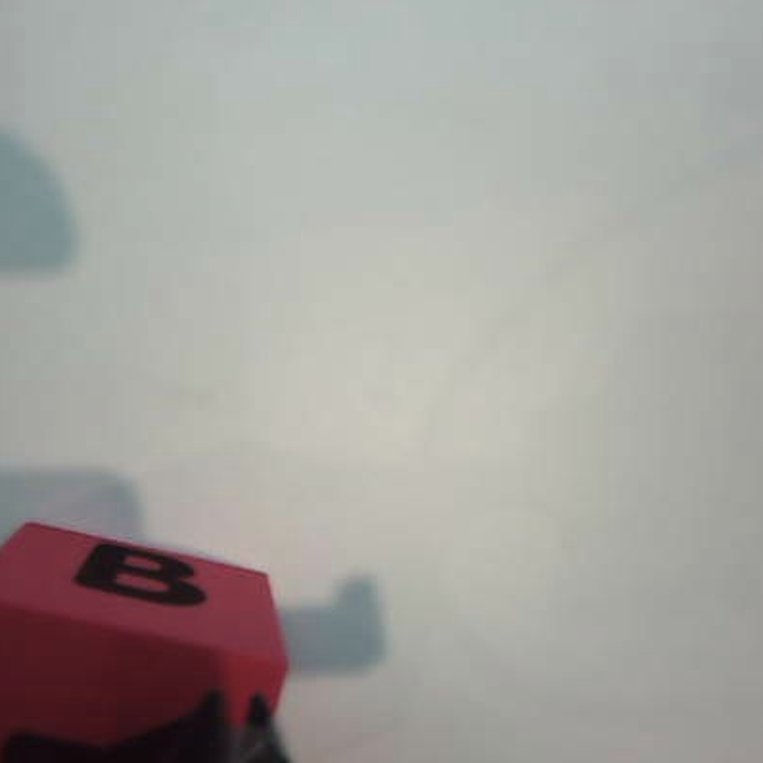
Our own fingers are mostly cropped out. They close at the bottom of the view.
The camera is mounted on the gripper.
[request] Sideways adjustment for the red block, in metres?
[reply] The lateral move that lines the hand up with the red block is 0.026 m to the left.
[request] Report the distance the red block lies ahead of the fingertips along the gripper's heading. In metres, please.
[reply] The remaining forward travel before the fingers are even with the red block is 0.030 m.
